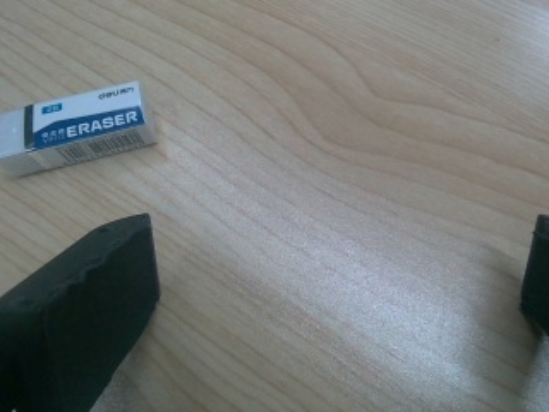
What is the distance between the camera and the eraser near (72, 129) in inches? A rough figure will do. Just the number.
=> 4
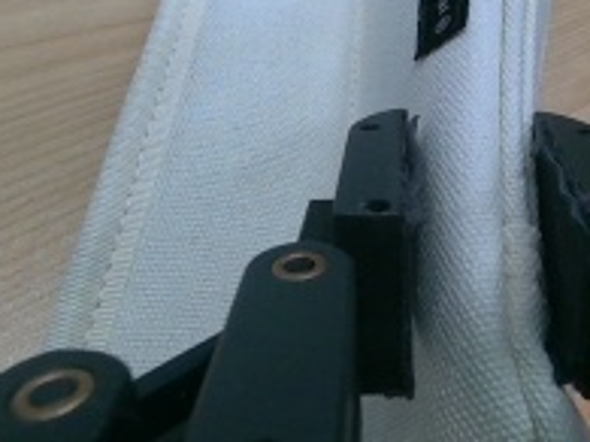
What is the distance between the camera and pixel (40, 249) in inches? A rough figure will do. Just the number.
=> 7
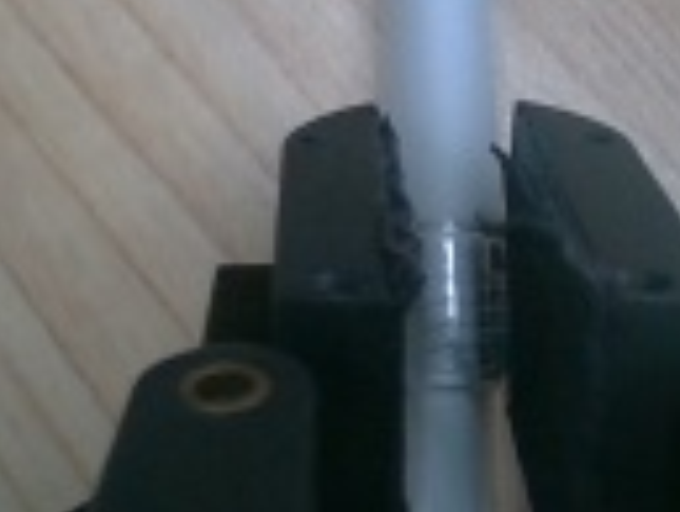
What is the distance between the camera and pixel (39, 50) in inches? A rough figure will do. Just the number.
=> 5
